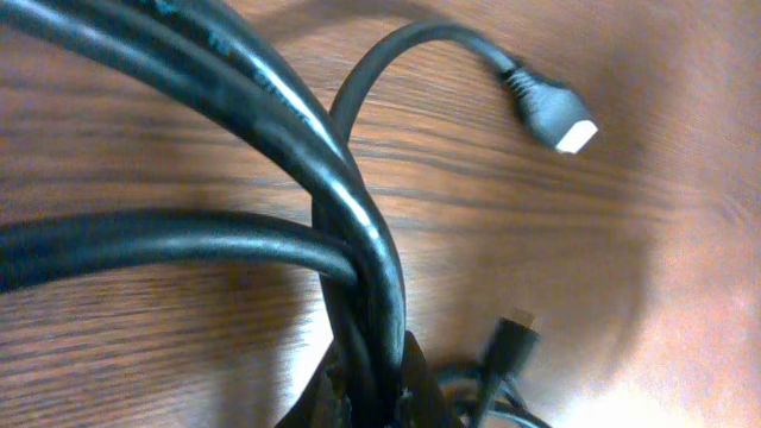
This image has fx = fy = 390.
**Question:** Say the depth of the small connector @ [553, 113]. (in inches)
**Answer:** Roughly 5.9 in.

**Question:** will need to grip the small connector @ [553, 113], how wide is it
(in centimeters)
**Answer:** Just about 2.0 cm.

